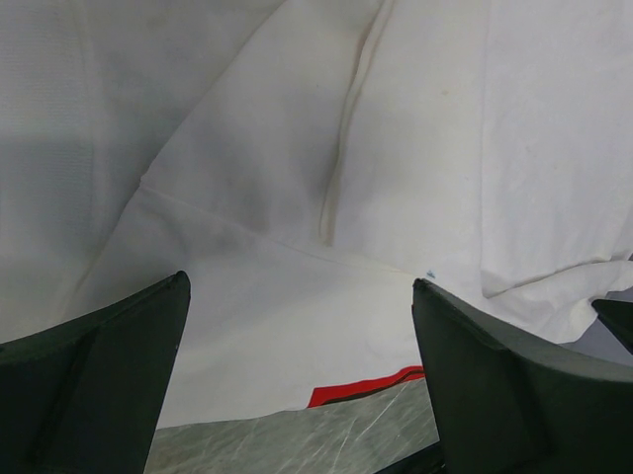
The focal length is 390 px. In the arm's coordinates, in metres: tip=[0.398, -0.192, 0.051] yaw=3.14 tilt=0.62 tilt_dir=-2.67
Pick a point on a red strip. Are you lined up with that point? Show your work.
Red strip: pixel (326, 394)
Where the gripper would land if lowered straight down: (257, 236)
Error right in the picture: about 0.044 m
Error up in the picture: about -0.163 m
Picture right, in the arm's axes = (cos(yaw), sin(yaw)) = (cos(3.14), sin(3.14)) = (-1.000, 0.002)
Picture up, in the arm's axes = (-sin(yaw), cos(yaw)) = (-0.002, -1.000)
Move = error right * picture right + error up * picture up = 0.044 * (-1.000, 0.002) + (-0.163) * (-0.002, -1.000) = (-0.044, 0.163) m
New position = tip + move = (0.398, -0.192) + (-0.044, 0.163) = (0.354, -0.029) m
Distance to move = sqrt((-0.044)^2 + 0.163^2) = 0.169 m
Lined up (within 0.02 m)? 0.169 >= 0.02, so no
